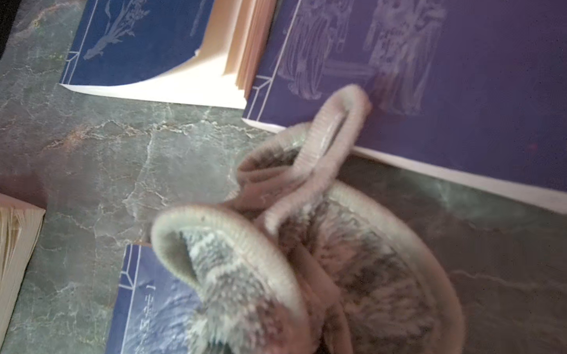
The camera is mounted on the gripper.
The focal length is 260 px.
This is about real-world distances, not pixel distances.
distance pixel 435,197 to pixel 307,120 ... 2.4 inches
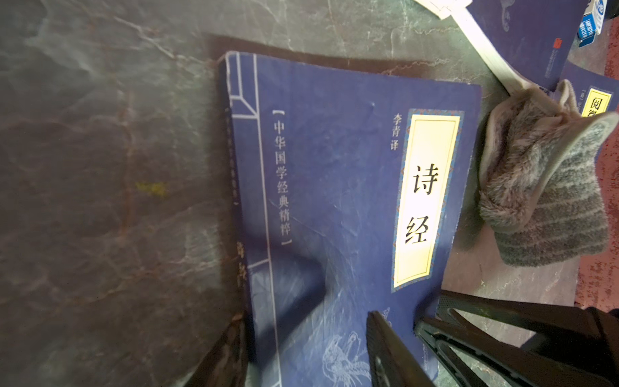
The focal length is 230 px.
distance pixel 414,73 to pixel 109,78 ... 5.9 inches
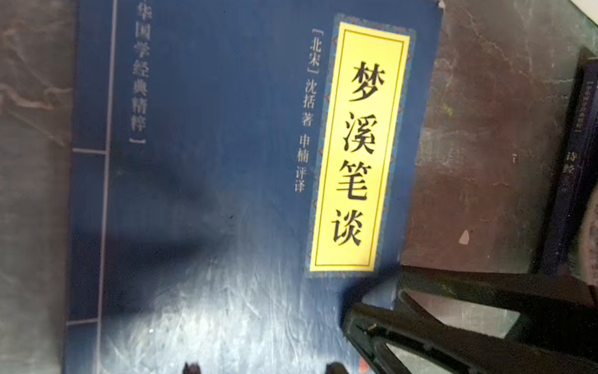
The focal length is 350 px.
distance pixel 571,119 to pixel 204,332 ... 10.7 inches
